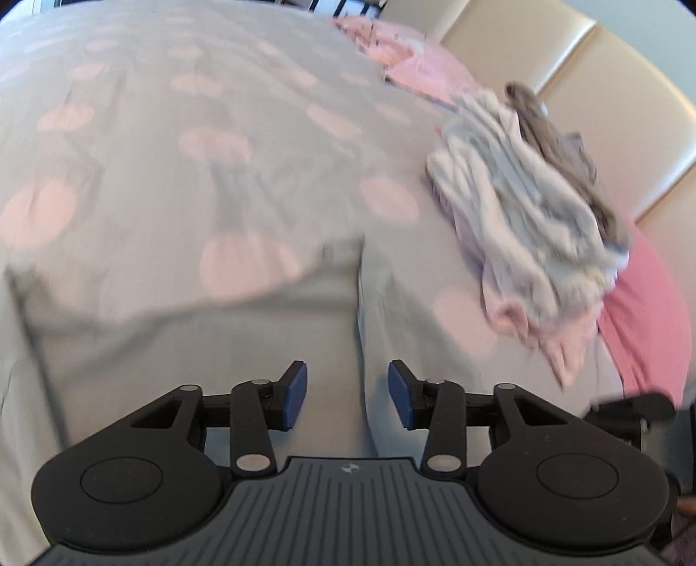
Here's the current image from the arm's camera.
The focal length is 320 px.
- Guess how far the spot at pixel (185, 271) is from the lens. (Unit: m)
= 0.180
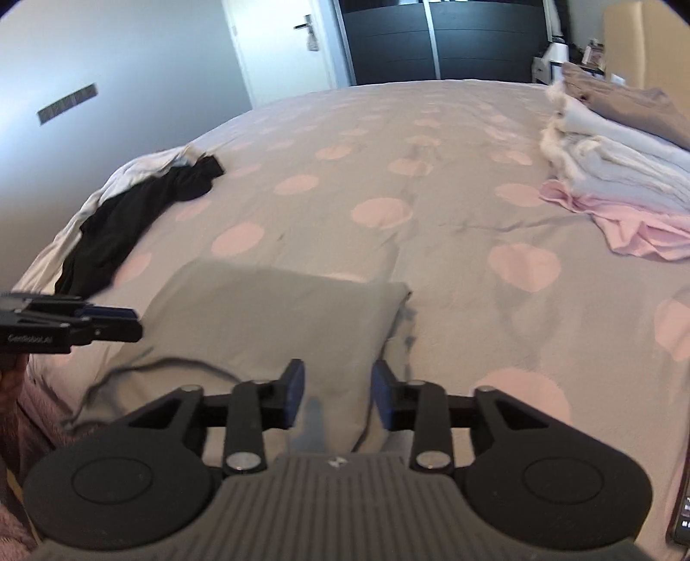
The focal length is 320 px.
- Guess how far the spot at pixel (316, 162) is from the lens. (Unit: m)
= 0.527
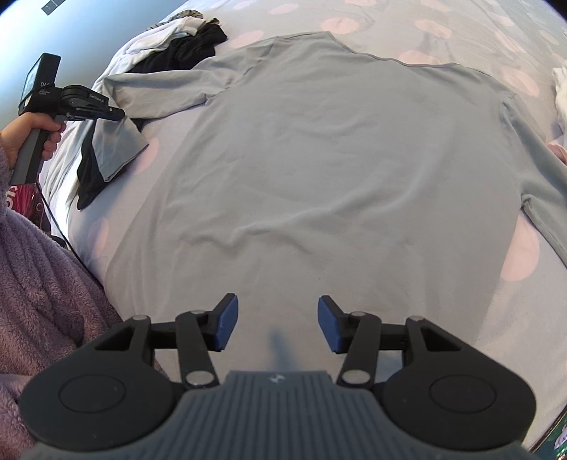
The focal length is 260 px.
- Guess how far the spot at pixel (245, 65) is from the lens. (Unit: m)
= 0.360
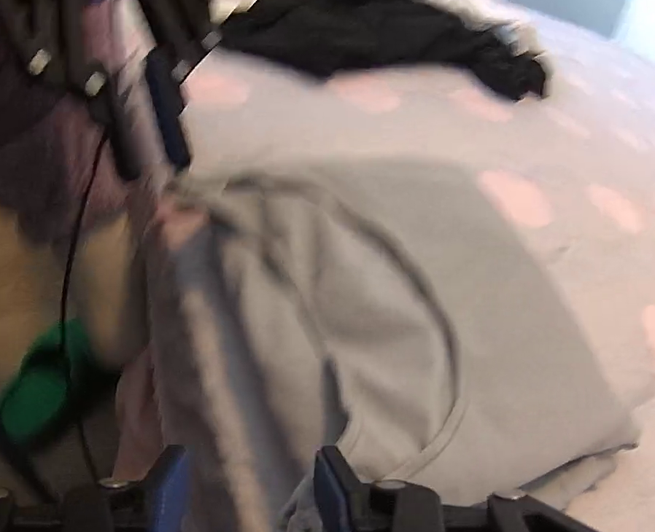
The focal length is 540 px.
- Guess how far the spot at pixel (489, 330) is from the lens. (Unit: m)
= 0.288
